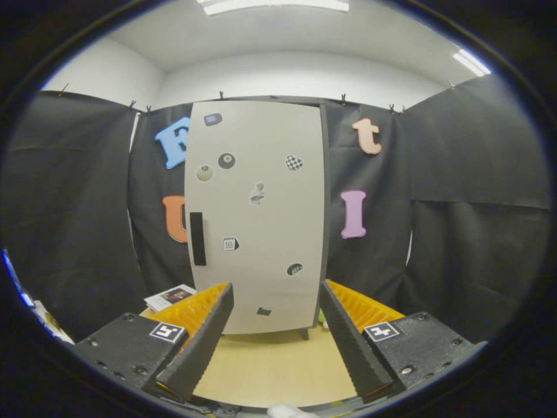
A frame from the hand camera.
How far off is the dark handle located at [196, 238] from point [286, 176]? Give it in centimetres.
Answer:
26.8 cm.
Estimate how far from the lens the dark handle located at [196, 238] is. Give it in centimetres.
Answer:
39.6 cm.
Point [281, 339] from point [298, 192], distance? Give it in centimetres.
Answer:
68.7 cm.
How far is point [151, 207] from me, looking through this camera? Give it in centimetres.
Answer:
91.3 cm.
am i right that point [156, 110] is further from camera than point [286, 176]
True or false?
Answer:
True.
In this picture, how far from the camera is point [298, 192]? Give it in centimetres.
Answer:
44.4 cm.
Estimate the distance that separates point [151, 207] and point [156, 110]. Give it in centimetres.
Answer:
82.4 cm.
